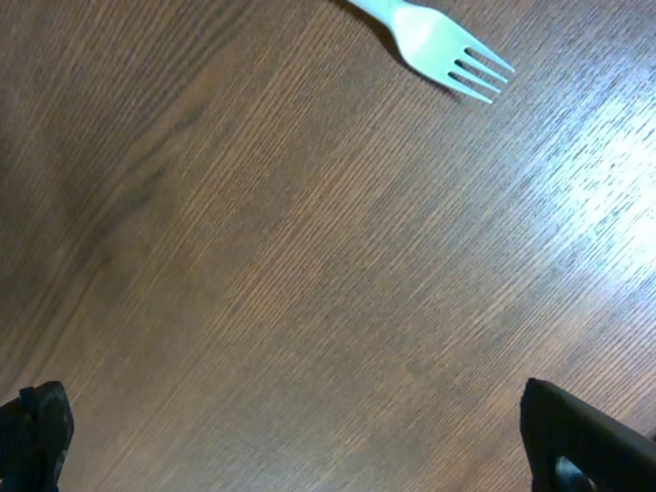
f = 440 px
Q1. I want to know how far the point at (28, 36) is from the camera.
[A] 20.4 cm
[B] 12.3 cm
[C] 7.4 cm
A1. A

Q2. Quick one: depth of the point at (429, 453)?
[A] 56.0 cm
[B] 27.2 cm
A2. B

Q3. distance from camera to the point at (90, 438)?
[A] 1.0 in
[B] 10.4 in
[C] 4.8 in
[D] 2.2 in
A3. B

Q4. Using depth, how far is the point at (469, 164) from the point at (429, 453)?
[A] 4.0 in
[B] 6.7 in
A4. B

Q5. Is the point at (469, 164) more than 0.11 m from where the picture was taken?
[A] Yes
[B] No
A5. A

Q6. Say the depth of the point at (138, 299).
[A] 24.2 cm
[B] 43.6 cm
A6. A

